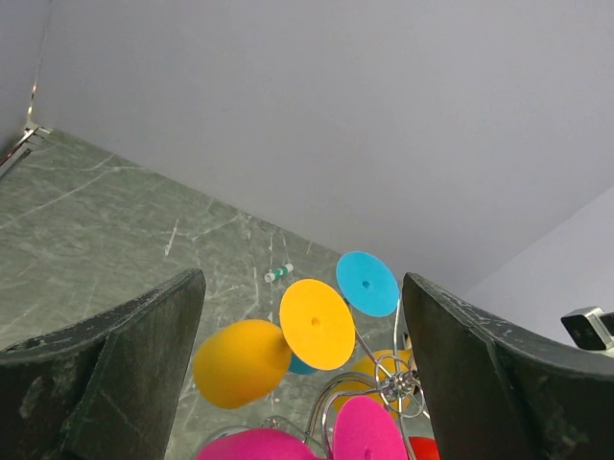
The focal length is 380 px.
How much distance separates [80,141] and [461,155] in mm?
814

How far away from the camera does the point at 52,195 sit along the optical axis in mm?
637

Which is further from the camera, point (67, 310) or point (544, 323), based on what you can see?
point (544, 323)

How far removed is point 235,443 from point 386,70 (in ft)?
2.17

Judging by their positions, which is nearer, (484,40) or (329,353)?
(329,353)

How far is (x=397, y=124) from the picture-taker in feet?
2.56

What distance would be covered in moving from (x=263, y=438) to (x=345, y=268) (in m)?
0.17

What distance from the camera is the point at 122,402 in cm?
8.8

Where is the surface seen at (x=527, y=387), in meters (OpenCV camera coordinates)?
(0.039, 0.027, 0.065)

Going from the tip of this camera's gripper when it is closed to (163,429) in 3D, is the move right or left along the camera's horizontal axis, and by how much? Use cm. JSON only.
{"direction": "left", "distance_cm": 4.4}

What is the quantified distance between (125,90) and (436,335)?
77.0 cm

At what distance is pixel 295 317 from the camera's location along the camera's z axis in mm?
293

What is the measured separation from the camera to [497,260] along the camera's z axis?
1086 mm

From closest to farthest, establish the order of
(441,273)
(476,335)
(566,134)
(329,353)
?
(476,335) → (329,353) → (566,134) → (441,273)

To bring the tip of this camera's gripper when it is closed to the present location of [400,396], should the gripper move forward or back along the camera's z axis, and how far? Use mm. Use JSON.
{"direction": "forward", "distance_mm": 174}

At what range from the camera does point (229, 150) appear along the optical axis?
2.650ft

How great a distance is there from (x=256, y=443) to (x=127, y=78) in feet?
2.21

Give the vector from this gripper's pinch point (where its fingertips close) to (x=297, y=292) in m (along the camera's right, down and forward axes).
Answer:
(-0.008, 0.030, 0.156)

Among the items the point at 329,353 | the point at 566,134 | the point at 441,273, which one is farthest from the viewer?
the point at 441,273

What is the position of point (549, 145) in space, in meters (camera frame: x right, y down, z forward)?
(0.542, -0.195, 0.829)

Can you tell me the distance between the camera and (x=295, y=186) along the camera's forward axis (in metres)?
0.88

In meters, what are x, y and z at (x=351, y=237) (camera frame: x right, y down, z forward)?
(0.121, 0.012, 1.000)

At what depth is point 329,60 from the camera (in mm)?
689

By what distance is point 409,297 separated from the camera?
0.14 metres

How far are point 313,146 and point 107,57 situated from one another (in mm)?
418

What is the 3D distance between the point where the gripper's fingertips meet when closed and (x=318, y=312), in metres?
0.17

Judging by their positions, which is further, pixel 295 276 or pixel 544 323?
pixel 544 323
